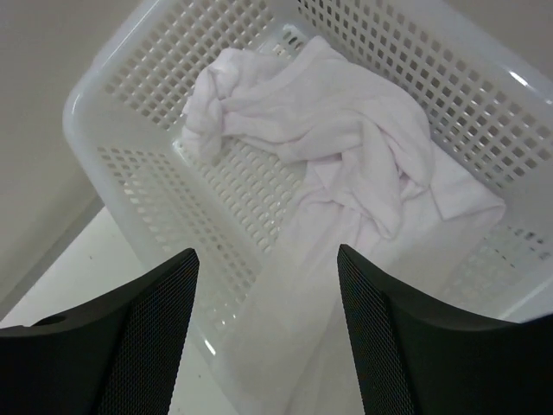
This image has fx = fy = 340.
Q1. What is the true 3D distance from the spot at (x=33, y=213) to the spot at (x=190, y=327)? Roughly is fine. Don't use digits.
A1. Two hundred sixty-nine millimetres.

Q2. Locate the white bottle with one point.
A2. Can't see any white bottle.

